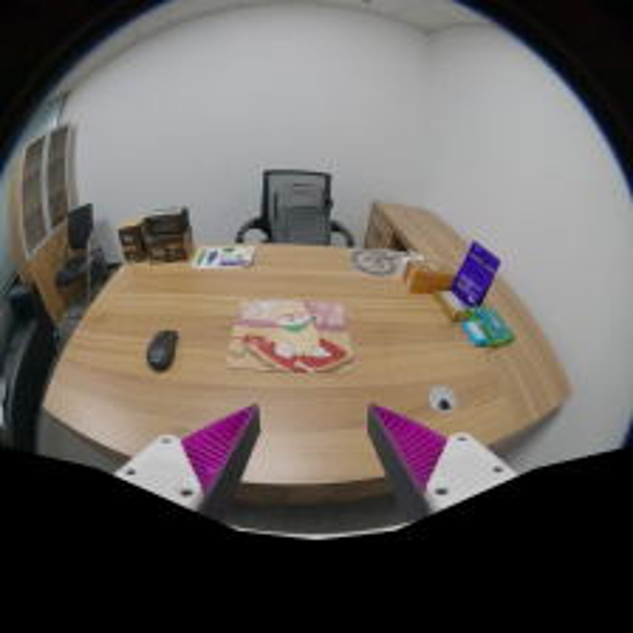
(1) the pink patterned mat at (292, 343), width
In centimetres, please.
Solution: Around 25.4 centimetres across.
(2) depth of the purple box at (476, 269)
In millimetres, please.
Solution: 647 millimetres or so.
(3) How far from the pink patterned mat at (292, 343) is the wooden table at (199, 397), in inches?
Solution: ~8.7 inches
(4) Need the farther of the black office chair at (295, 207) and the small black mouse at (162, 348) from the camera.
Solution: Looks like the black office chair.
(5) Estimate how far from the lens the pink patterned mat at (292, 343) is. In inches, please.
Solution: 20.3 inches from the camera.
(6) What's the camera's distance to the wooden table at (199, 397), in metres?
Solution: Somewhere near 0.395 metres.
